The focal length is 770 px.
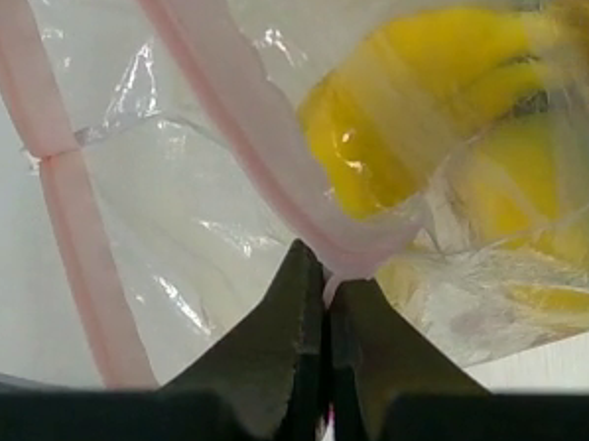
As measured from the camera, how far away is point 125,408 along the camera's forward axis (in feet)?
0.12

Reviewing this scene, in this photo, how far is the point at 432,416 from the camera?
35 mm

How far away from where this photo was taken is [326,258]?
126 millimetres

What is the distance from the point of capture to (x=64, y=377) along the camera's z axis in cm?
68.0

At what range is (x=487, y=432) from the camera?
33 millimetres

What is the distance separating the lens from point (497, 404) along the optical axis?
0.03 m

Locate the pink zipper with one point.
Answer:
(268, 142)

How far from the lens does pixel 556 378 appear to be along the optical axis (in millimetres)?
409

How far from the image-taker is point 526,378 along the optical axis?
1.377ft
